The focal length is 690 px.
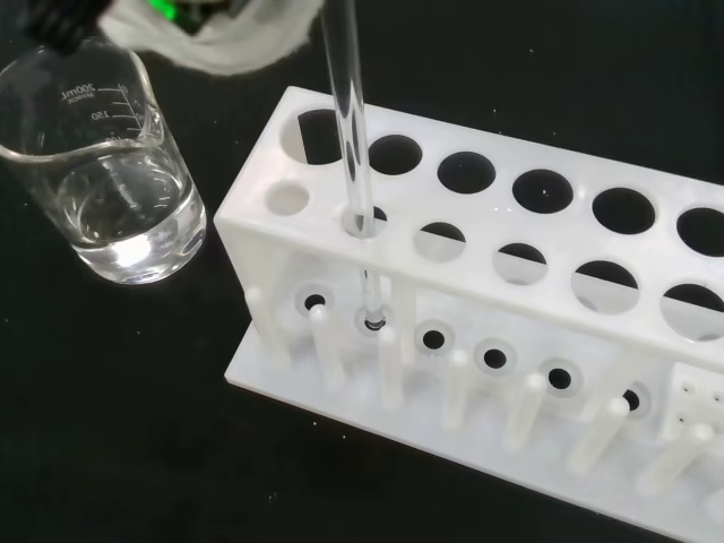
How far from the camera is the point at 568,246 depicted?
23.6cm

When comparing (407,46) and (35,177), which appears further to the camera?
(407,46)

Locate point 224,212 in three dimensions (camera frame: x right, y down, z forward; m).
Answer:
(-0.052, -0.022, 0.253)

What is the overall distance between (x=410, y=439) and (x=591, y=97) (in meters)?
0.221

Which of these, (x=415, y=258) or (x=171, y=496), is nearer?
(x=415, y=258)

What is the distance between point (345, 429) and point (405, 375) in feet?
0.115

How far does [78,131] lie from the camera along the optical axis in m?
0.325

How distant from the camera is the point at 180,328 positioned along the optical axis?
32.9 cm

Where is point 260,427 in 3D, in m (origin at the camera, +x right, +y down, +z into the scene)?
(-0.046, 0.068, 0.303)

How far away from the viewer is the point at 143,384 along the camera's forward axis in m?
0.316

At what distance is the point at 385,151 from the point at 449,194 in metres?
0.131

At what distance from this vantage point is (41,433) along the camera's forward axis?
307mm

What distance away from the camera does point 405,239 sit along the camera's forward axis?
0.242m

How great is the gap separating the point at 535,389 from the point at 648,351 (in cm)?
3.8

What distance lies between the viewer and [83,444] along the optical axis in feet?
0.997

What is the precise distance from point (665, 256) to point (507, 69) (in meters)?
0.205

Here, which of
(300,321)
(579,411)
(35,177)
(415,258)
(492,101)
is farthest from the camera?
(492,101)

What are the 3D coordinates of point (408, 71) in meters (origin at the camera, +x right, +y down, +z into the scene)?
(0.025, -0.118, 0.406)

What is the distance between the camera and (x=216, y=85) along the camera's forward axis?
16.08 inches

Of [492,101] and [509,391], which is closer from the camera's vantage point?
[509,391]

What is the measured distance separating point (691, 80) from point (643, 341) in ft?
0.774

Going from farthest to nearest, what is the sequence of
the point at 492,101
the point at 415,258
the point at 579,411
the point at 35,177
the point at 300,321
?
the point at 492,101
the point at 300,321
the point at 579,411
the point at 35,177
the point at 415,258

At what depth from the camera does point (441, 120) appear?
1.266 feet
